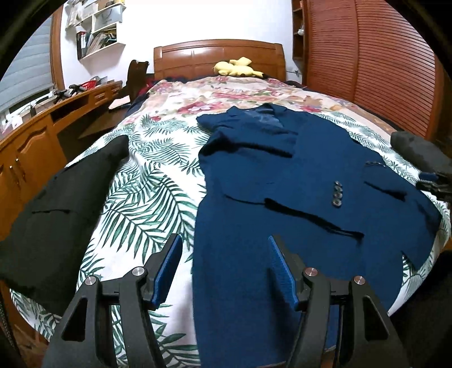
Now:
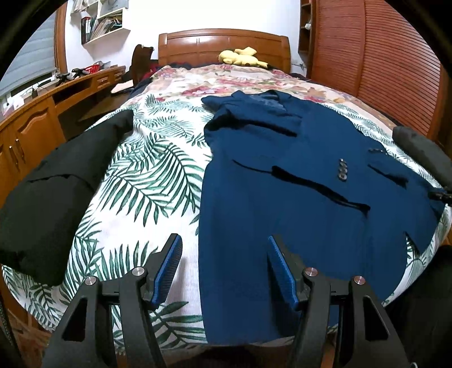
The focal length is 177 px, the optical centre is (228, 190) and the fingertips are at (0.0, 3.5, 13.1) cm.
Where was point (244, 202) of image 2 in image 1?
[235, 240]
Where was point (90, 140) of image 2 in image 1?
[86, 171]
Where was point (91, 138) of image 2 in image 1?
[87, 169]
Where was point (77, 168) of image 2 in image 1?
[76, 201]
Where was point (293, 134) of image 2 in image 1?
[287, 156]
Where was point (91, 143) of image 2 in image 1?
[88, 174]
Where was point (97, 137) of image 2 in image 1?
[93, 168]
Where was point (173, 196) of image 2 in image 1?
[168, 232]
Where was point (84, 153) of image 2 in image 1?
[81, 185]
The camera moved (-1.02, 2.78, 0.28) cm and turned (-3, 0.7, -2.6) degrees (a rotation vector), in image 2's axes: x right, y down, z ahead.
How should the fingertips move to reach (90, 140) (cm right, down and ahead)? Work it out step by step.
Same point in image 1: (86, 171)
Lens distortion: too large to triangulate
Depth by eye ≈ 20.8 cm
Right of the camera ≈ -21.6 cm
Down from the camera ≈ -7.9 cm
Offset = (right, down, depth) - fingertips = (-21.6, -7.9, 20.8) - (0.0, 3.5, 13.1) = (-21.6, -11.4, 7.7) cm
Would the fingertips close on that exact spot? no
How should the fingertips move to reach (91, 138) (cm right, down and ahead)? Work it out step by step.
Same point in image 1: (87, 169)
Lens distortion: too large to triangulate
Depth by eye ≈ 21.2 cm
Right of the camera ≈ -21.9 cm
Down from the camera ≈ -8.4 cm
Offset = (right, down, depth) - fingertips = (-21.9, -8.4, 21.2) - (0.0, 3.5, 13.1) = (-21.9, -11.9, 8.1) cm
Would the fingertips close on that exact spot? no
